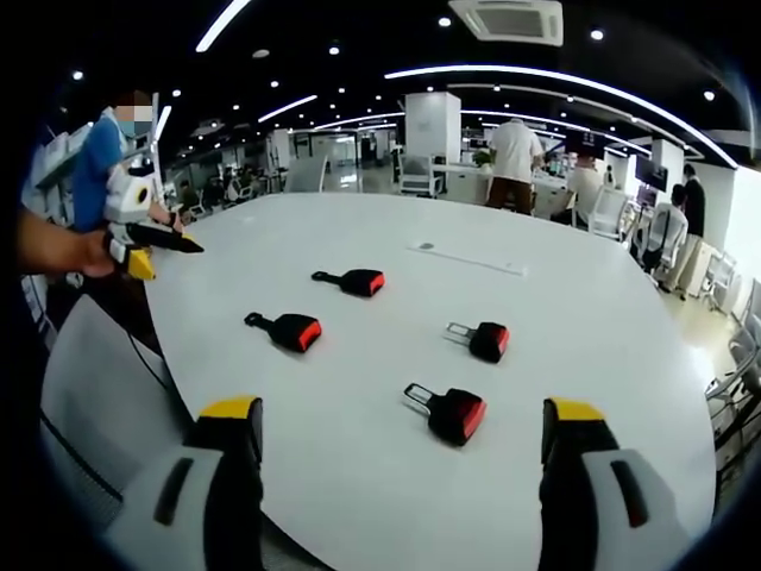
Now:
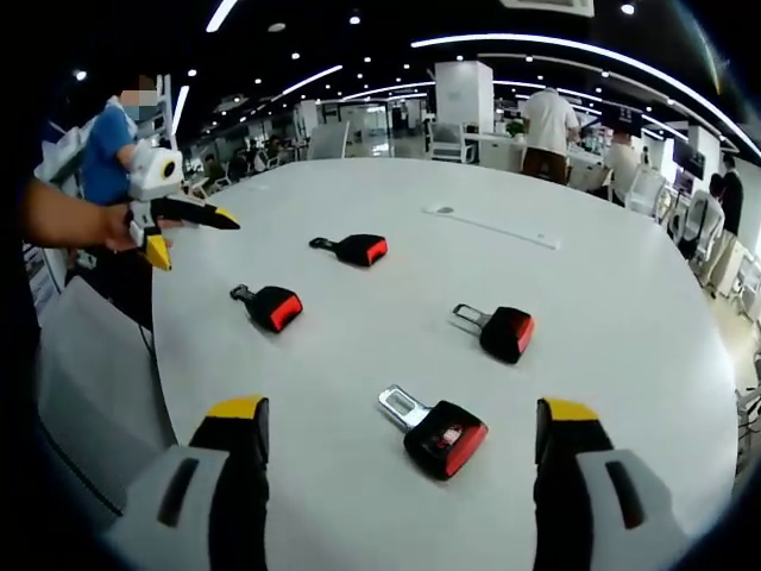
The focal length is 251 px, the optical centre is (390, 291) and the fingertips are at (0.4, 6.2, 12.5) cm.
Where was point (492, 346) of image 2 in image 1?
[479, 352]
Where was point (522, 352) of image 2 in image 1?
[502, 354]
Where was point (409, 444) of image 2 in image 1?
[432, 421]
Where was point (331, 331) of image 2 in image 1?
[349, 348]
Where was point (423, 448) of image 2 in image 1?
[442, 424]
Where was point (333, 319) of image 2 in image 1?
[349, 339]
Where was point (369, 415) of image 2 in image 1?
[394, 407]
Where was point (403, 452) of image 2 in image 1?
[427, 430]
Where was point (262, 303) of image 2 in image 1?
[285, 329]
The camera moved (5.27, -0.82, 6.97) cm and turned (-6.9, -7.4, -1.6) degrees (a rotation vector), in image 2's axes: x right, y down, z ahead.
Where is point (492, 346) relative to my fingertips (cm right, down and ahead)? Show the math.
Match in image 1: (479, 352)
Lens distortion: small
Corrected for the turn = (479, 352) rotated by (6.9, 7.4, 1.6) degrees = (513, 326)
Disparity in x = 513 − 492 = 21 px
Pixels from centre = 513 − 390 = 123 px
Depth = (focal length × move right − pixels from centre × move ahead) / disparity = (251 × 5.27 − 123 × 6.97) / 21 = (1322.77 − 857.31) / 21 = 465.46 / 21 = 22.2 cm
Right of the camera ≈ 9.7 cm
Down from the camera ≈ 5.2 cm
From the fingertips = (right, down, depth) − fingertips = (9.7, 5.2, 22.2) − (0.4, 6.2, 12.5) = (9.3, -1.0, 9.7) cm
Between the fingers? no
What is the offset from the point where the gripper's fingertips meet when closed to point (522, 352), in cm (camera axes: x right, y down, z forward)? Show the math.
Match in image 1: (502, 354)
Lens distortion: large, but it has little effect on this depth
Corrected for the turn = (502, 354) rotated by (6.9, 7.4, 1.6) degrees = (539, 329)
Disparity in y = 329 − 352 = -23 px
Pixels from centre = 329 − 291 = 38 px
Depth = (focal length × move down − pixels from centre × move ahead) / disparity = (251 × (-0.82) − 38 × 6.97) / (-23) = (-205.82 − 264.86) / (-23) = -470.68 / (-23) = 20.5 cm
Right of the camera ≈ 12.2 cm
Down from the camera ≈ 5.6 cm
From the fingertips = (right, down, depth) − fingertips = (12.2, 5.6, 20.5) − (0.4, 6.2, 12.5) = (11.8, -0.6, 8.0) cm
Between the fingers? no
